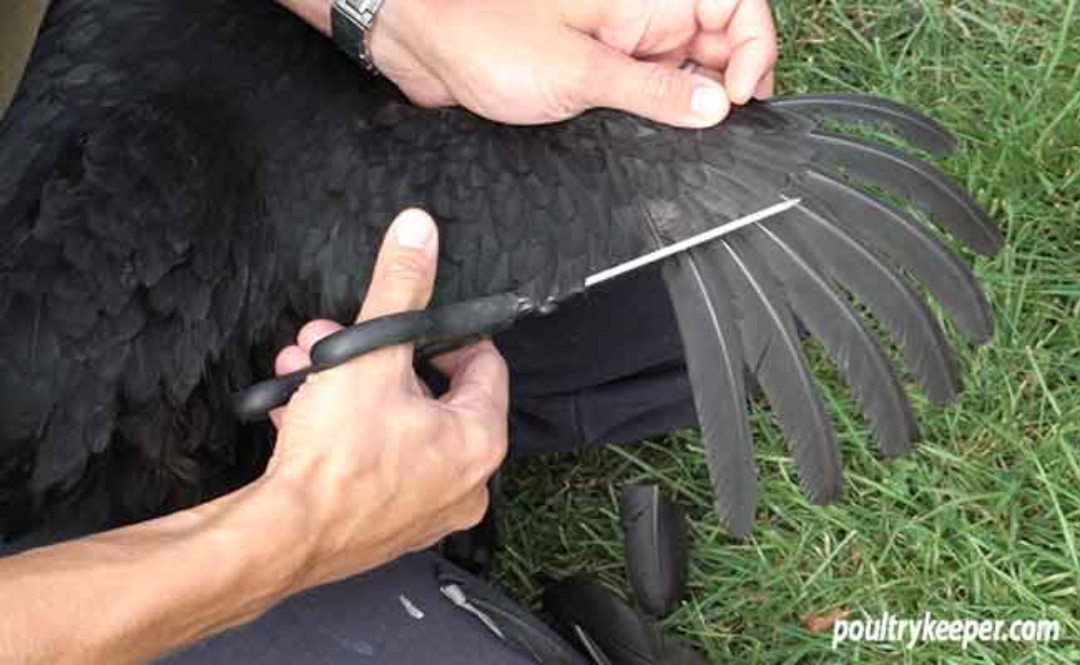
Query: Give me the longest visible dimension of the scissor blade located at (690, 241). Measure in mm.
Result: The length of the scissor blade located at (690, 241) is about 84 millimetres.
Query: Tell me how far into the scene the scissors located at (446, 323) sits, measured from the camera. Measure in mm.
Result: Seen from the camera, the scissors located at (446, 323) lies at a depth of 700 millimetres.
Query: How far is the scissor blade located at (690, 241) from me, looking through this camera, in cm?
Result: Along the camera's viewing axis, the scissor blade located at (690, 241) is 72.7 centimetres out.
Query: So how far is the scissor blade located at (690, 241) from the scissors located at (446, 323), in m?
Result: The estimated distance from the scissors located at (446, 323) to the scissor blade located at (690, 241) is 0.096 metres.
